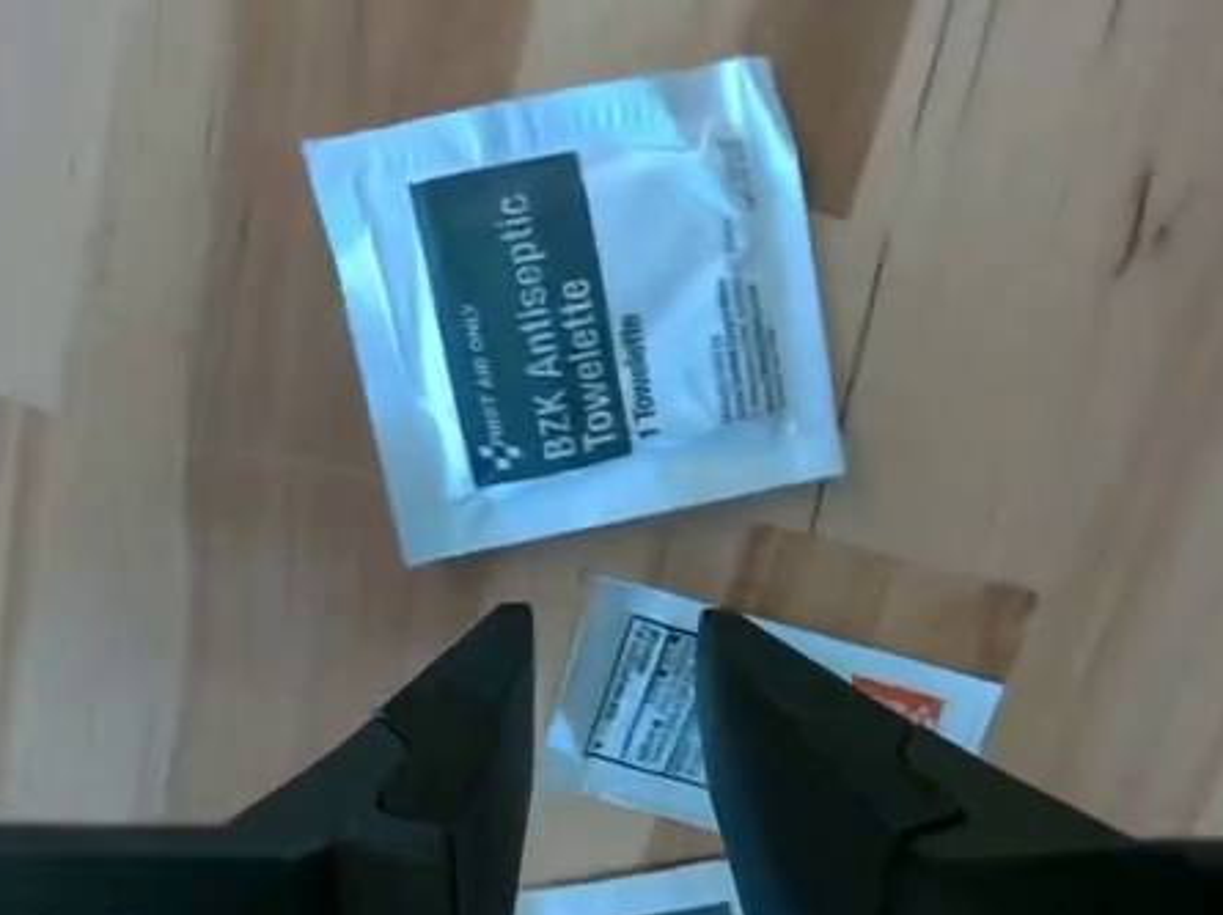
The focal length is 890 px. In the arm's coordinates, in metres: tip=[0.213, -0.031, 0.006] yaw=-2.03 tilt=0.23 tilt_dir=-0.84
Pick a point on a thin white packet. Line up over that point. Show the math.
Thin white packet: at (564, 229)
Spot straight below the gripper: (618, 632)
Gap right in the image ≈ -0.008 m
Gap up in the image ≈ 0.052 m
Image right, in the arm's axes = (cos(yaw), sin(yaw)) = (cos(-2.03), sin(-2.03)) = (-0.443, -0.896)
Image up, in the arm's axes = (-sin(yaw), cos(yaw)) = (0.896, -0.443)
Move = gap right × image right + gap up × image up = -0.008 × (-0.443, -0.896) + 0.052 × (0.896, -0.443) = (0.050, -0.016) m
Target = tip + move = (0.213, -0.031) + (0.050, -0.016) = (0.263, -0.047) m
Length of the move = √(0.050² + (-0.016)²) = 0.052 m
Lined up already (within 0.02 m)? 0.052 ≥ 0.02, so no
